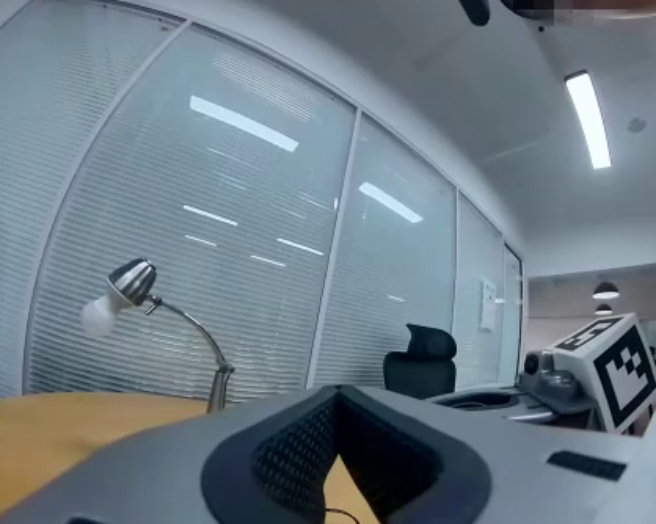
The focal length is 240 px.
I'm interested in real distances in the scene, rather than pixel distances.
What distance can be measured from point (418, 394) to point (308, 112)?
154.7 centimetres

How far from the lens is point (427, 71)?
6.309ft

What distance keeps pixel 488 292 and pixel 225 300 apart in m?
2.32

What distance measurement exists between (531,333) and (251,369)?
3.92 meters

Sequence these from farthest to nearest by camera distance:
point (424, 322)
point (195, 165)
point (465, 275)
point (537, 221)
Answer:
point (537, 221), point (465, 275), point (424, 322), point (195, 165)

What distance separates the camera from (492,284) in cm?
211.9

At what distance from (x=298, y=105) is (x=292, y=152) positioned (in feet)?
1.04

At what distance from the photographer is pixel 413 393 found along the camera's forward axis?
3.156 ft

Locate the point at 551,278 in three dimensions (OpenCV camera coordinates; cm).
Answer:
(334.9, 21.8, 272.8)

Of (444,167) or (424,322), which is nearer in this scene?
(424,322)

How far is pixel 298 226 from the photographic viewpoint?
105.2 centimetres

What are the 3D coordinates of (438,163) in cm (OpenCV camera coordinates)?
(94.4, -85.2, 184.2)

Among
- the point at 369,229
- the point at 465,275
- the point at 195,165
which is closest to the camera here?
the point at 195,165

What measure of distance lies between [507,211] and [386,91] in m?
2.44

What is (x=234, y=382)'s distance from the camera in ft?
2.66

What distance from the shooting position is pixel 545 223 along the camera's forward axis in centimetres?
286.3

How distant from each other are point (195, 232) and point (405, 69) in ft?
7.62

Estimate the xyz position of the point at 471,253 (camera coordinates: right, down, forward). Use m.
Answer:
(1.287, -0.086, 1.920)

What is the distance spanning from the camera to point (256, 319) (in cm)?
89.6

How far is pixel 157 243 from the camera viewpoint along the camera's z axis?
0.75m

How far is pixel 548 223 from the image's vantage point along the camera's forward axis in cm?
282.7

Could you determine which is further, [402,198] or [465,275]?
[465,275]

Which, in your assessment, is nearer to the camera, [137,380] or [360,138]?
[137,380]
